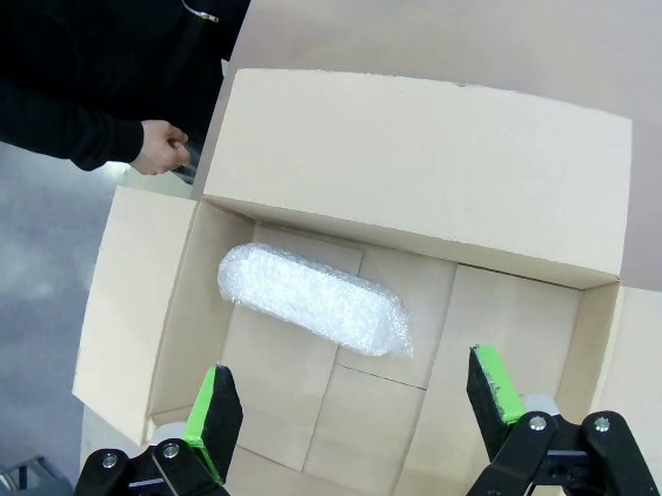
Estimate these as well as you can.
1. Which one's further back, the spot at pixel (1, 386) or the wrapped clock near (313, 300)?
The spot at pixel (1, 386)
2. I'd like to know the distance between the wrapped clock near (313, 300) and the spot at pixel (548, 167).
21 centimetres
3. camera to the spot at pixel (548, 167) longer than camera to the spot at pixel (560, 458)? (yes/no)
Yes
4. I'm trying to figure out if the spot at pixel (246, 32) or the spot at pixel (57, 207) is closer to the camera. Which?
The spot at pixel (246, 32)
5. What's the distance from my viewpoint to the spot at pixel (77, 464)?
158 centimetres
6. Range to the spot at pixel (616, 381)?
25 centimetres
